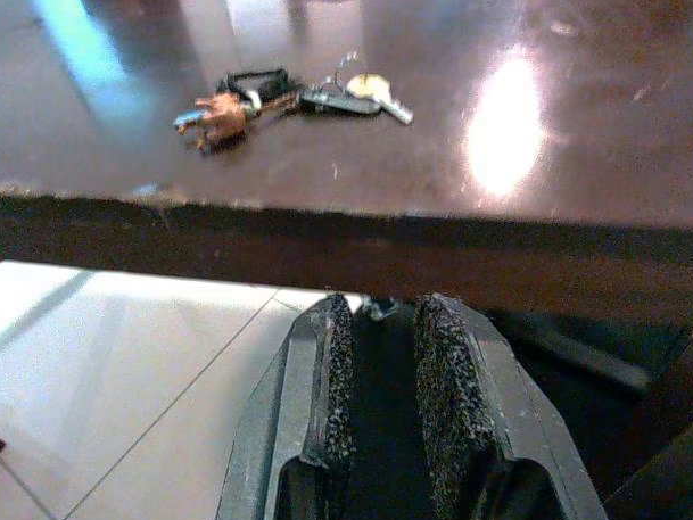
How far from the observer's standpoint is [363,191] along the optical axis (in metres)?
0.195

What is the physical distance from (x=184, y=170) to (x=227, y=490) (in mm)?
188

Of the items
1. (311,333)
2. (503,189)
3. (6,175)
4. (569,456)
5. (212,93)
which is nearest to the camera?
(569,456)

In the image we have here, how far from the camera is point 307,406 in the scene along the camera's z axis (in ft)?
0.236

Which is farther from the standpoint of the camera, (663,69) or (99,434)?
(99,434)

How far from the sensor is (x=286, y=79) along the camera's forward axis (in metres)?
0.277

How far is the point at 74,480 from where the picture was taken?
2.757 ft

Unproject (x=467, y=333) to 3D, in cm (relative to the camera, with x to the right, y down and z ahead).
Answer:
(2.2, 1.3, 8.5)

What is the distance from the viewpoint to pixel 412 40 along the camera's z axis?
311 millimetres

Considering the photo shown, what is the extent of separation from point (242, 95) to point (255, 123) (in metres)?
0.023

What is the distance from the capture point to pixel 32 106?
0.301m

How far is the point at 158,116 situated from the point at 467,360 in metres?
0.252

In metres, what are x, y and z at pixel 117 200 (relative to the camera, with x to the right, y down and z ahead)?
(-0.106, -0.027, 0.211)

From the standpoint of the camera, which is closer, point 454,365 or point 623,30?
point 454,365

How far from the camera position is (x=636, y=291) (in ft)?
0.610

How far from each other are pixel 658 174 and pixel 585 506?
16.4cm

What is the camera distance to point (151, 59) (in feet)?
1.116

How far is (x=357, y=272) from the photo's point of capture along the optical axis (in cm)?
21.2

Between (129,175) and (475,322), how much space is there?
0.196 m

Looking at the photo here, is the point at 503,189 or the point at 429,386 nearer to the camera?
the point at 429,386

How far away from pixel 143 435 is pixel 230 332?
0.903 feet

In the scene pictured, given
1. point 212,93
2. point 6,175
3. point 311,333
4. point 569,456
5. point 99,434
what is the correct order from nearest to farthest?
point 569,456 < point 311,333 < point 6,175 < point 212,93 < point 99,434

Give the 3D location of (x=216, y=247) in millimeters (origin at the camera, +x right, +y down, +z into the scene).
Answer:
(-62, -6, 219)
